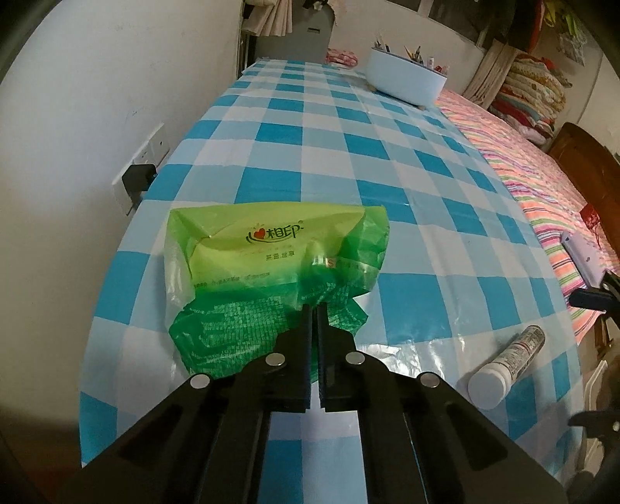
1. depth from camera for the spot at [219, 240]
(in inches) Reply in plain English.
The depth of the spot at [219, 240] is 4.6 in.
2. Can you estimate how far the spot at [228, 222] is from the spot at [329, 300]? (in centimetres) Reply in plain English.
Measured in 3D, the distance from the spot at [329, 300] to the spot at [228, 222] is 6.6 cm.
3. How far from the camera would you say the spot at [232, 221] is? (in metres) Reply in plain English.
From where the picture was taken, the spot at [232, 221] is about 0.119 m away.
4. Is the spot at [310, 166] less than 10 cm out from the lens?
no
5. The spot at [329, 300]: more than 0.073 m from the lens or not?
yes
